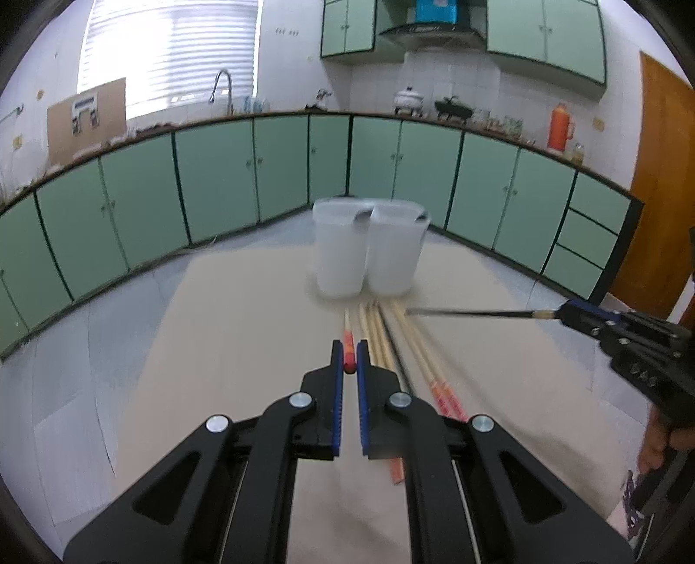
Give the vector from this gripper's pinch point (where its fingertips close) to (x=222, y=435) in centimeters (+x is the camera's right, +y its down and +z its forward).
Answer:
(-3.5, 0.7, -7.1)

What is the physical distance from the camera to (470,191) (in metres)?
1.48

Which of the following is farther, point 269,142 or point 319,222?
point 269,142

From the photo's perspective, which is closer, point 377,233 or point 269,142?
point 377,233

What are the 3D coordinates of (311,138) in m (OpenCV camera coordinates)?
(-0.270, -1.042, 1.680)

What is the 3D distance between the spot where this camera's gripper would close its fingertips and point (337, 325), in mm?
207

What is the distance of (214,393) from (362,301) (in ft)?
0.75

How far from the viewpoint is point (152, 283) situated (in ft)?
3.81

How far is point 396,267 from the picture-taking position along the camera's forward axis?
0.36 metres

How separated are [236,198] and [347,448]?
1597 mm

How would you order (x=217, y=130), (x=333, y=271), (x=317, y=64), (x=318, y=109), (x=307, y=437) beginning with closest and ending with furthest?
(x=307, y=437), (x=333, y=271), (x=217, y=130), (x=318, y=109), (x=317, y=64)

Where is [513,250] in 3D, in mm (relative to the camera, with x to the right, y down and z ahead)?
(1023, -212, 1430)

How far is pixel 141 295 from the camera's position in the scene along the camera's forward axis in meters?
1.07

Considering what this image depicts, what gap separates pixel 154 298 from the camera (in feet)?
3.52

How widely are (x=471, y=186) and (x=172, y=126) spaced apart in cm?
178.7

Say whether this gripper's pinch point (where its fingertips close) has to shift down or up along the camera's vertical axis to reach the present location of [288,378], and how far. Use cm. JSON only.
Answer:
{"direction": "down", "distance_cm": 6.5}

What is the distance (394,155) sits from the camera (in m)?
1.75

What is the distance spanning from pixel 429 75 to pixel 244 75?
5.000 feet

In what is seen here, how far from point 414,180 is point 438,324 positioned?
1630 mm

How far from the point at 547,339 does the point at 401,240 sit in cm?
27.5

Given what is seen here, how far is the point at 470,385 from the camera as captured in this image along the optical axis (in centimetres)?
26.4

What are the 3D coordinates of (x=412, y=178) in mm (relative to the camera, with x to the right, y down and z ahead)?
(440, -744, 1738)

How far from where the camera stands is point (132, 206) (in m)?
1.01

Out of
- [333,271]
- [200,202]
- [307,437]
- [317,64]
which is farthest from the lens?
[317,64]

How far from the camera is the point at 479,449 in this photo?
5.3 cm

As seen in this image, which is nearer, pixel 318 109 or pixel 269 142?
pixel 269 142

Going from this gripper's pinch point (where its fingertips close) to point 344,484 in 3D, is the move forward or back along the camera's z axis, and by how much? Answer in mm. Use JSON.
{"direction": "forward", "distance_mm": 47}
